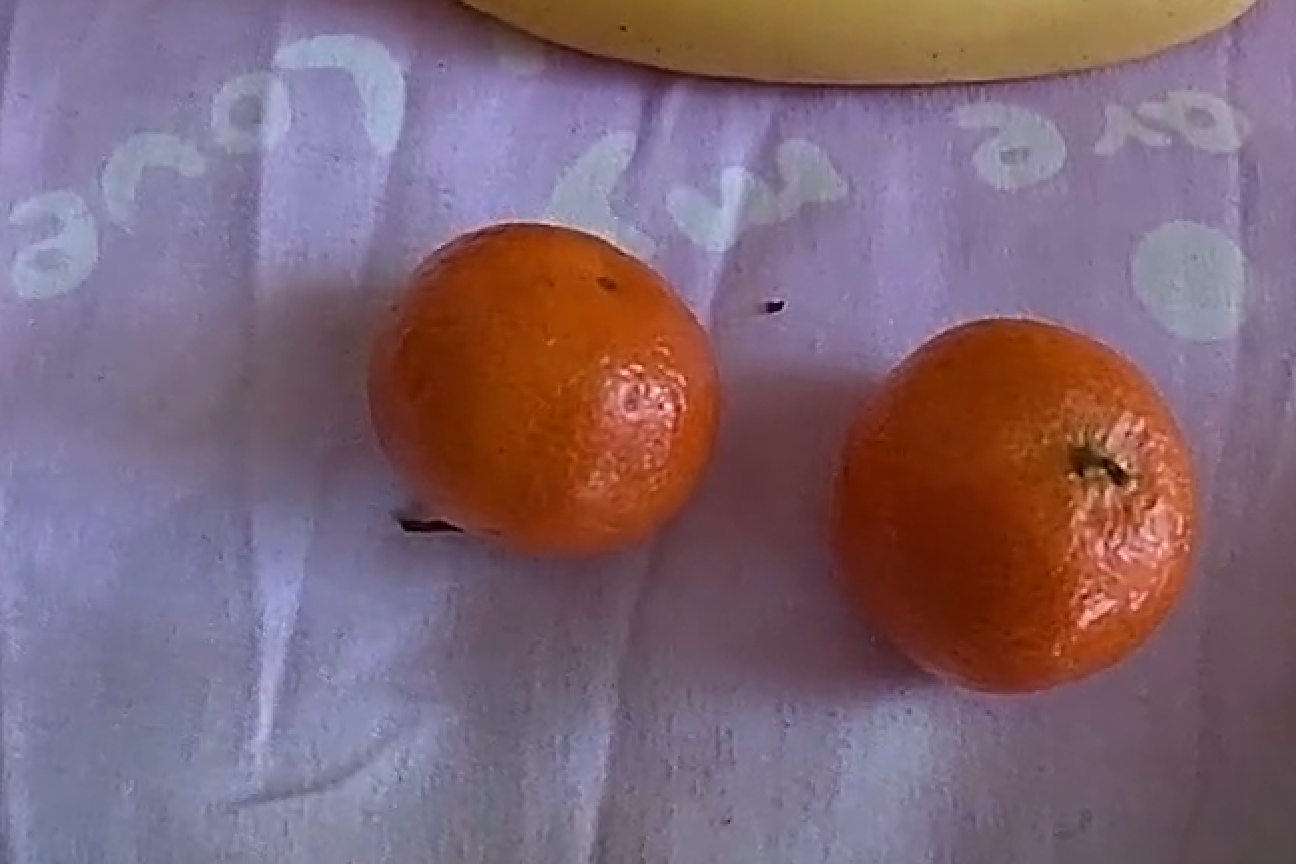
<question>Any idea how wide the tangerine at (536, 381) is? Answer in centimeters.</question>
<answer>Close to 4 centimeters.</answer>
